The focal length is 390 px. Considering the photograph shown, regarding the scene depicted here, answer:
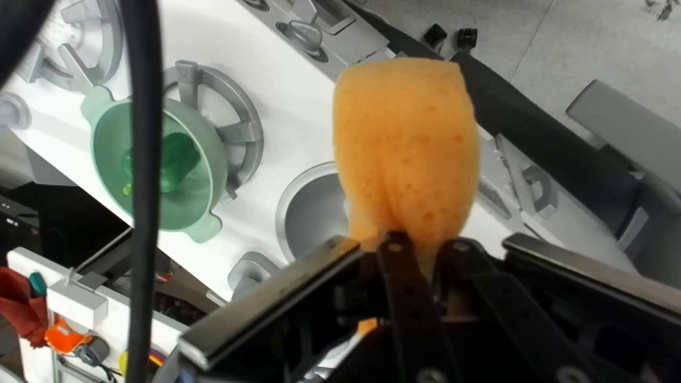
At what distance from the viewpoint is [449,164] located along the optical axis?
0.132 meters

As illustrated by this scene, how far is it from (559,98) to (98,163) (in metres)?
1.149

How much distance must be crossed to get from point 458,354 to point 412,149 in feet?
0.226

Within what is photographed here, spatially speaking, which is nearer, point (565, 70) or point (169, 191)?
point (169, 191)

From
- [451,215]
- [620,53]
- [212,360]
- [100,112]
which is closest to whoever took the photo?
[212,360]

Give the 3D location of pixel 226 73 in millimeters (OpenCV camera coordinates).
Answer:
(-104, -109, 358)

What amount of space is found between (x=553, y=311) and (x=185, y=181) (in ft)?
1.034

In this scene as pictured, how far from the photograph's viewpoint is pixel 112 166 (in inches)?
13.58

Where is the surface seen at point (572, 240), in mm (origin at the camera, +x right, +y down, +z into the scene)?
(288, 60, 482)

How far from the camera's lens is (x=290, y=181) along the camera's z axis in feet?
1.272

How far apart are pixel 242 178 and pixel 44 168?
427mm

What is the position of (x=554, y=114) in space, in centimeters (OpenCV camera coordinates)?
(61.6, -22.4, 112.2)

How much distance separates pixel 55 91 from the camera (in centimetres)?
41.8

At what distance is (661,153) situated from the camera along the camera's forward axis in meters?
0.484

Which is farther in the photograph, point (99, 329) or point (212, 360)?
point (99, 329)

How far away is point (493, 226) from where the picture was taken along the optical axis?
0.352 m

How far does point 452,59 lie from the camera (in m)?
0.733

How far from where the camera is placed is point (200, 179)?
13.79 inches

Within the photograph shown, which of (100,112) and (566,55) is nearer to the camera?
(100,112)

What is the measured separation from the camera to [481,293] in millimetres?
96

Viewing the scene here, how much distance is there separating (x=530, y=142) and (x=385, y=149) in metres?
0.632

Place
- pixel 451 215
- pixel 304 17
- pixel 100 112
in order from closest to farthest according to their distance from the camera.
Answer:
pixel 451 215 → pixel 100 112 → pixel 304 17

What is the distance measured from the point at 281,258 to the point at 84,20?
0.294 metres
